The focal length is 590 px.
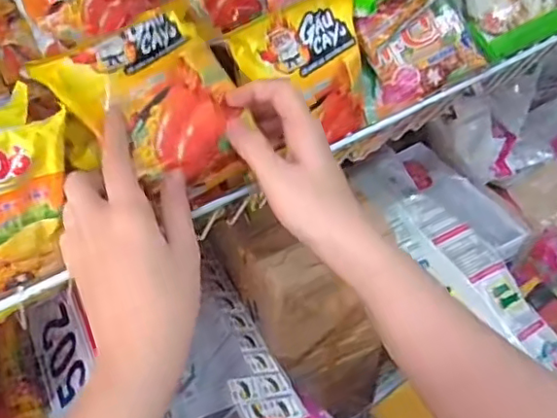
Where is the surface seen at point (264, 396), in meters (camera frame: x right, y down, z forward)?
(-0.014, 0.172, 0.562)

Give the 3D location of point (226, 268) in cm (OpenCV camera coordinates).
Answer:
(-5.8, 6.5, 65.5)

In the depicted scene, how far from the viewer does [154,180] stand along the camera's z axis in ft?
1.18

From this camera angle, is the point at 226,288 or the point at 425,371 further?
the point at 226,288

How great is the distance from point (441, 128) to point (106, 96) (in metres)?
0.56

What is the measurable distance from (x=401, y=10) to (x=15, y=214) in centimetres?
35.6

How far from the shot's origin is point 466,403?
306mm

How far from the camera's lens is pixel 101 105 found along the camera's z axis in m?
0.36

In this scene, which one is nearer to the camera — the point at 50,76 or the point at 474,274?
the point at 50,76

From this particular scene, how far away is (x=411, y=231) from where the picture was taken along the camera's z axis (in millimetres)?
720

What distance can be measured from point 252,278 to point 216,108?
0.800ft

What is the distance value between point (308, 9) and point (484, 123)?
0.38 meters

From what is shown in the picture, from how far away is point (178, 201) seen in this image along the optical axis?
1.151 feet

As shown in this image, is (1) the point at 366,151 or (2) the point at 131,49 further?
(1) the point at 366,151

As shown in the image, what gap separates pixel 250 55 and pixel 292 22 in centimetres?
5.0

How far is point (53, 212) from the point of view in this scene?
34.9 centimetres

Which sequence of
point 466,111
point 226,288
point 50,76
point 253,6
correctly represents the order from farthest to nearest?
point 466,111, point 226,288, point 253,6, point 50,76

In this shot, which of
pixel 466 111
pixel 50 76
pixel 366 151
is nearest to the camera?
pixel 50 76

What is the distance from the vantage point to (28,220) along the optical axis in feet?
1.11

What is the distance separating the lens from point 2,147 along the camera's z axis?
0.32 meters

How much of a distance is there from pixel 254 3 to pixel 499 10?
28.1 cm

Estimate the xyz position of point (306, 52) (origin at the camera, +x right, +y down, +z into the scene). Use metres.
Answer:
(0.022, -0.126, 0.463)

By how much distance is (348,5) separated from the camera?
47.1cm
